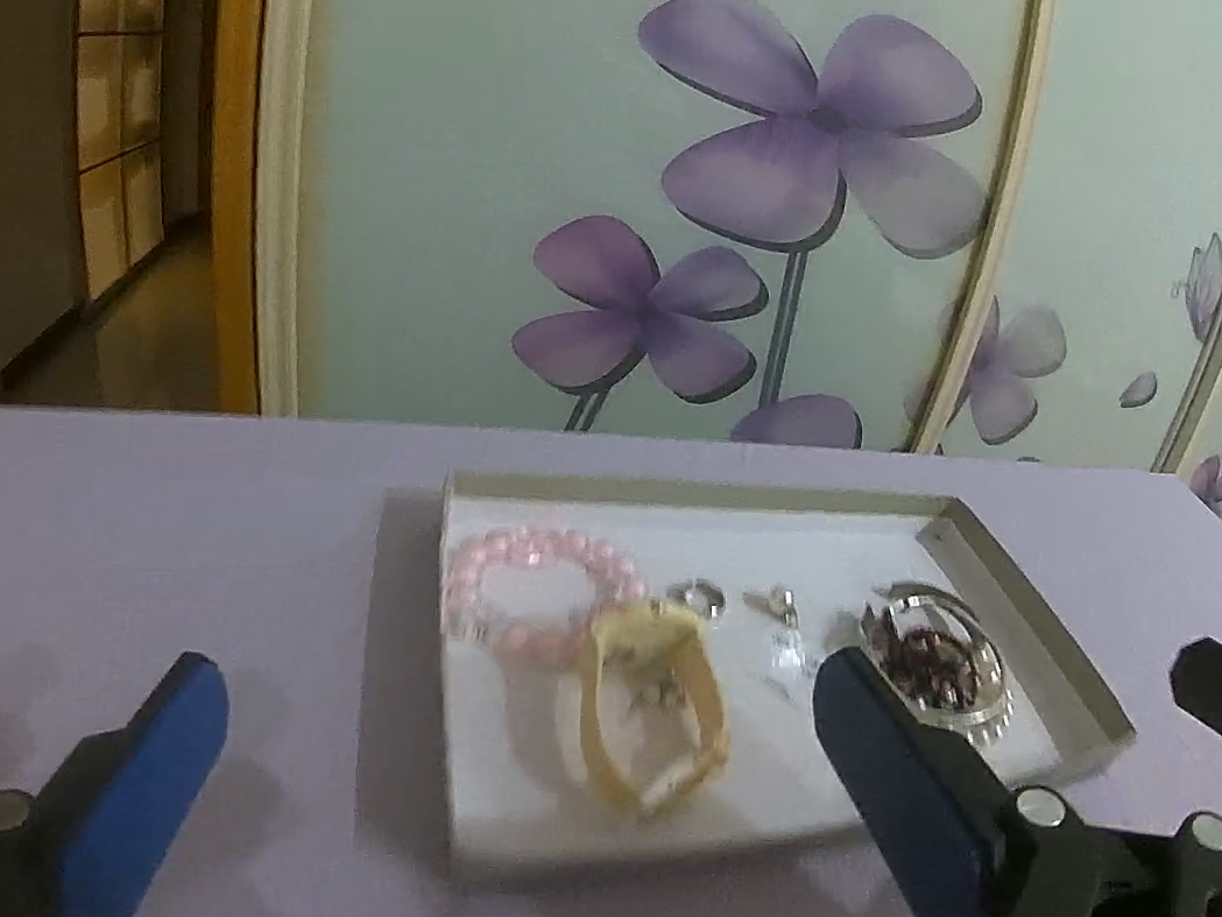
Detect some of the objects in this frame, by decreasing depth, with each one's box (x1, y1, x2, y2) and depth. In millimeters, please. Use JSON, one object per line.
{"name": "silver ring", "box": [667, 578, 727, 622], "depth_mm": 311}
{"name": "silver earring", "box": [747, 585, 810, 680], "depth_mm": 283}
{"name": "pink bead bracelet", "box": [443, 527, 645, 668], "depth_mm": 278}
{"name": "beige bracelet", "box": [577, 600, 729, 819], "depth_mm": 253}
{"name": "white tray", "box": [443, 473, 1133, 880], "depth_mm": 215}

